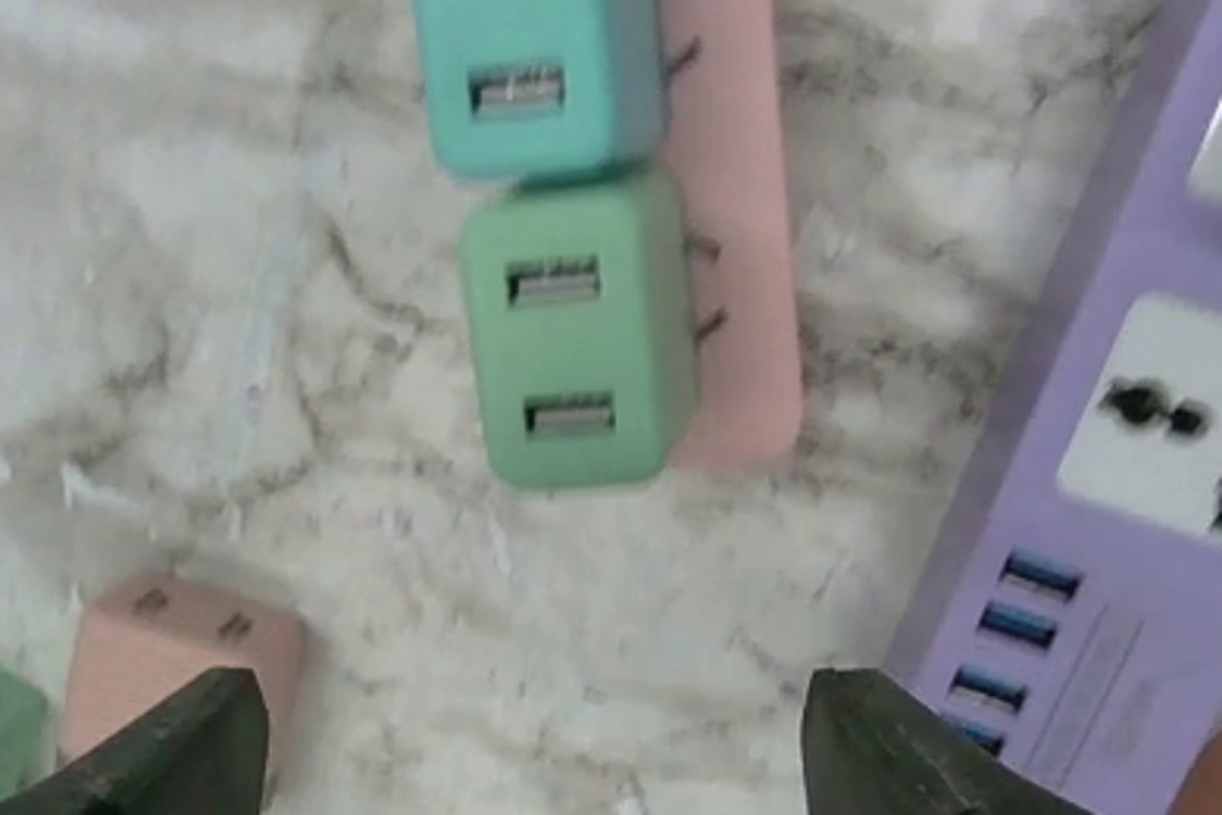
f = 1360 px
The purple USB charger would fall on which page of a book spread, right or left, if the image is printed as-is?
right
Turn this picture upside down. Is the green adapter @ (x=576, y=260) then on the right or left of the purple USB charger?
right
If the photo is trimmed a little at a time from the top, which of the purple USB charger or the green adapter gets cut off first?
the green adapter
